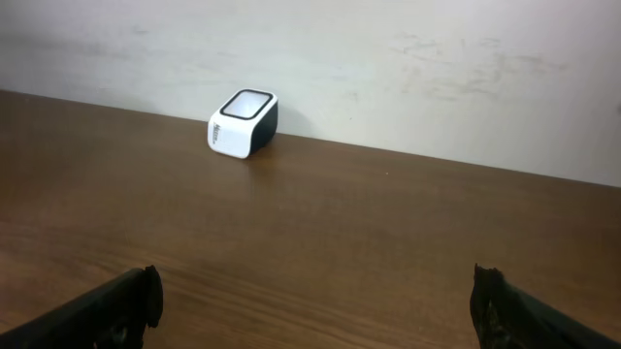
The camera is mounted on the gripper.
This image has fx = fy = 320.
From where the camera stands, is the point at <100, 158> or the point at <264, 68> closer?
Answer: the point at <100, 158>
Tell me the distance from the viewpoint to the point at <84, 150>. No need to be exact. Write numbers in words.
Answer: fifty-four centimetres
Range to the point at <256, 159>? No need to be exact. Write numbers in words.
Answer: fifty-five centimetres
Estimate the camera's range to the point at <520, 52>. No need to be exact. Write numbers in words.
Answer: fifty centimetres
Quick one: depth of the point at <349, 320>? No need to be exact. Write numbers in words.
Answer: twenty-eight centimetres
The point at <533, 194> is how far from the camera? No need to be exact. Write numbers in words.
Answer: fifty-one centimetres
